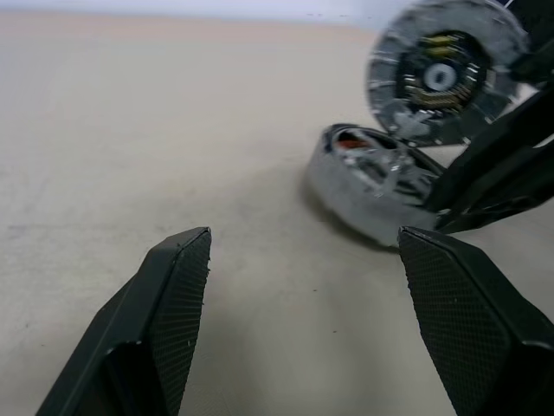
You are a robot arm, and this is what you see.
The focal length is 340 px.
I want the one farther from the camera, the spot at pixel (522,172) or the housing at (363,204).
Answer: The housing at (363,204).
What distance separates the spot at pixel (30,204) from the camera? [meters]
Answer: About 0.183 m.
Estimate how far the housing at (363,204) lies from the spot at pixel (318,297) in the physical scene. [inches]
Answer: About 2.1 in.
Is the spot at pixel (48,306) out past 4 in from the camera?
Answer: Yes.
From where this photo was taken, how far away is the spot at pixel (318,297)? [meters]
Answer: About 0.156 m.
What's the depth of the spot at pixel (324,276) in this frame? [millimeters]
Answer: About 167 mm.
